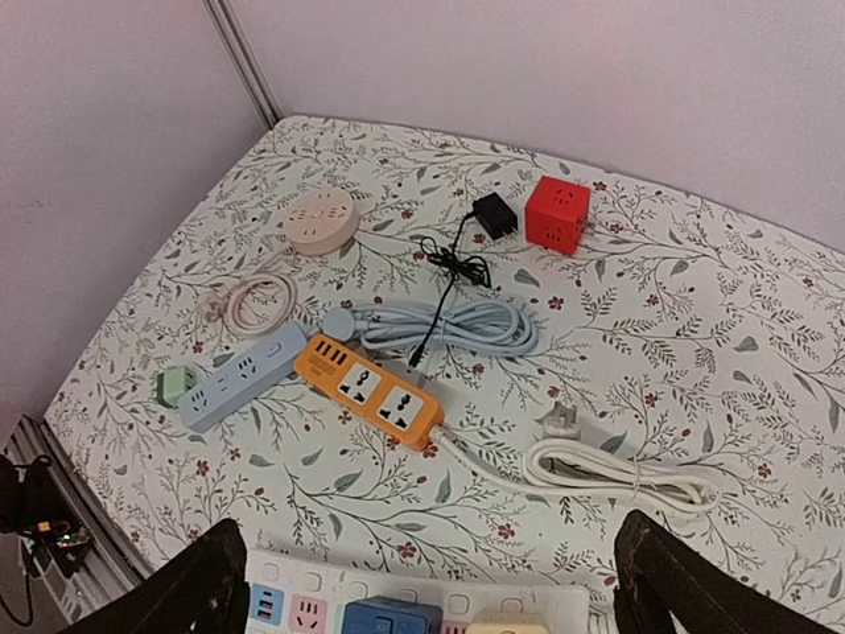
**Question:** If the white power strip located at 292,588 were dragged vertically to the bottom of the photo, would the bottom-left quarter contain it?
(A) yes
(B) no
**Answer:** A

**Question:** If you faced the camera, which of your ears, right or left, would be farther from the white power strip located at 292,588?
(A) left
(B) right
**Answer:** A

**Question:** Turn the image a quarter turn counterclockwise. Which of the orange power strip located at 405,412 or the white power strip located at 292,588 would then be further left?
(A) the orange power strip
(B) the white power strip
**Answer:** A

